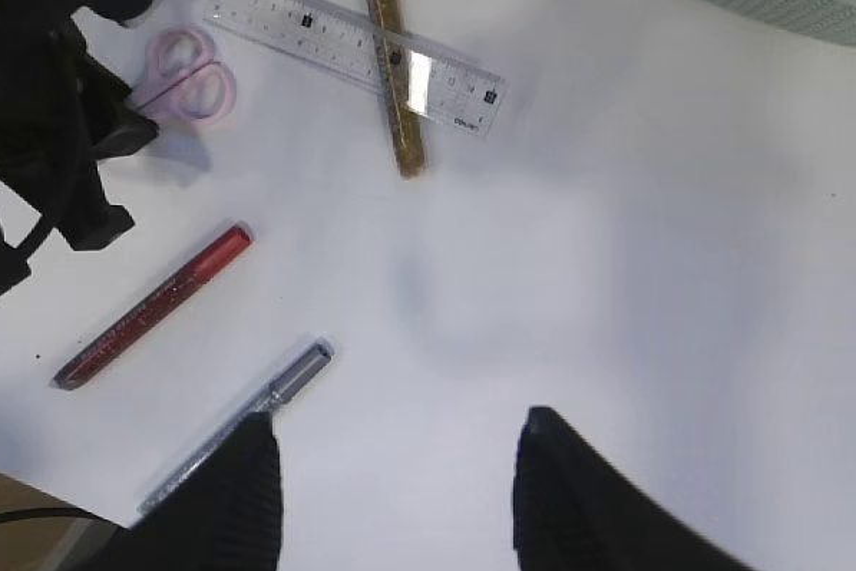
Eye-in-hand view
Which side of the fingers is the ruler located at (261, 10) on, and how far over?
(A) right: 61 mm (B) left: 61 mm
B
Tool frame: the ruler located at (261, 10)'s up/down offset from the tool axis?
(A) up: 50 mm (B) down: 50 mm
A
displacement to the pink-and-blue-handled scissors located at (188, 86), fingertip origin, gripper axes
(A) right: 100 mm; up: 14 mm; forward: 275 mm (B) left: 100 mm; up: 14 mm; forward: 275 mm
B
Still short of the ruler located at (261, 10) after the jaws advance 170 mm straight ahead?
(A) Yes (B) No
A
